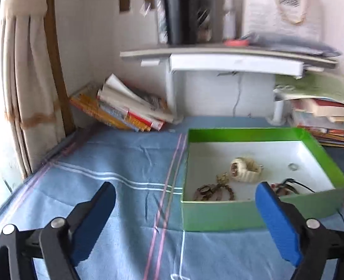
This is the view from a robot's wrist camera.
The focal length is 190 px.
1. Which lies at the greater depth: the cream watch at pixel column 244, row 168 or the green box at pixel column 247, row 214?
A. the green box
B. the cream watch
B. the cream watch
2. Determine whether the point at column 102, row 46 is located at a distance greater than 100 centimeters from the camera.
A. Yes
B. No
B. No
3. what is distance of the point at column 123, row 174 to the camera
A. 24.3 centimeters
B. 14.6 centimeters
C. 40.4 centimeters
C. 40.4 centimeters
